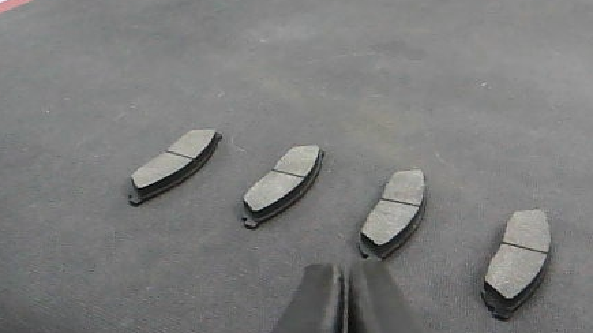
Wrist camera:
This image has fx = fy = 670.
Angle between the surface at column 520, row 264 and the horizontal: 2°
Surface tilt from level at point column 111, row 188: 0°
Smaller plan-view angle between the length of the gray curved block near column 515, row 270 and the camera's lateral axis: 61°
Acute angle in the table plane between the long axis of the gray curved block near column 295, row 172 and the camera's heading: 33°
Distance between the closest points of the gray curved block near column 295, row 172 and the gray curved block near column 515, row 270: 16.3 cm
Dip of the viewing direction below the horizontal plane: 35°
